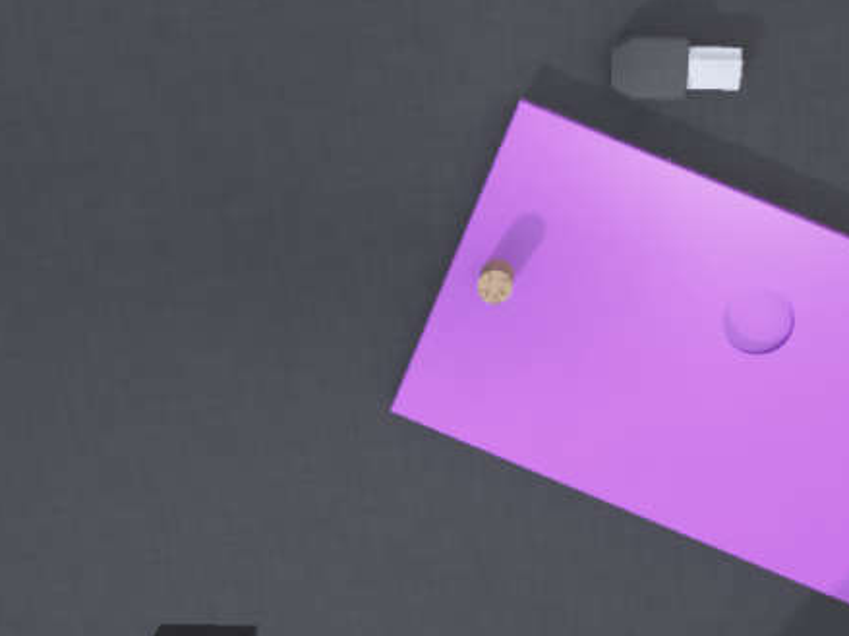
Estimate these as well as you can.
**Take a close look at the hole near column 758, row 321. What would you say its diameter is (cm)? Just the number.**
2

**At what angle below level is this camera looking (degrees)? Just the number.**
73

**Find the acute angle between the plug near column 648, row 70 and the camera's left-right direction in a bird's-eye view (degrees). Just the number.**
0

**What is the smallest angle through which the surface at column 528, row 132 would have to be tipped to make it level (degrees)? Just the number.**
0

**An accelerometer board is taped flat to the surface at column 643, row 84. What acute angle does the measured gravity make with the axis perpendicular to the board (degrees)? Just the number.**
1

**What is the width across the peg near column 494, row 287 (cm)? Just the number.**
1

